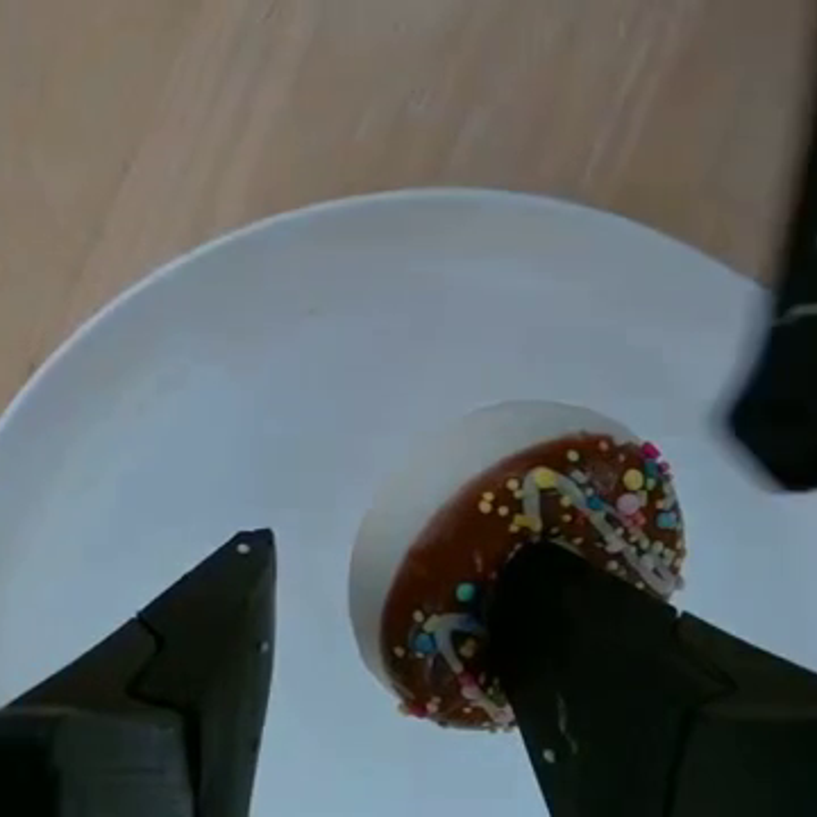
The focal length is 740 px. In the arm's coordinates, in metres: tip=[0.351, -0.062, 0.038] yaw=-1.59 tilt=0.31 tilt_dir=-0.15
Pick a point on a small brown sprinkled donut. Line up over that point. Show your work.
Small brown sprinkled donut: pixel (573, 486)
Spot straight below the gripper: (373, 544)
Error right in the image ≈ 0.026 m
Error up in the image ≈ 0.009 m
Image right, in the arm's axes = (cos(yaw), sin(yaw)) = (cos(-1.59), sin(-1.59)) = (-0.019, -1.000)
Image up, in the arm's axes = (-sin(yaw), cos(yaw)) = (1.000, -0.019)
Move = error right * image right + error up * image up = 0.026 * (-0.019, -1.000) + 0.009 * (1.000, -0.019) = (0.009, -0.026) m
Target = tip + move = (0.351, -0.062) + (0.009, -0.026) = (0.360, -0.088) m
Distance to move = sqrt(0.009^2 + (-0.026)^2) = 0.028 m
Already lined up (within 0.02 m)? 0.028 >= 0.02, so no
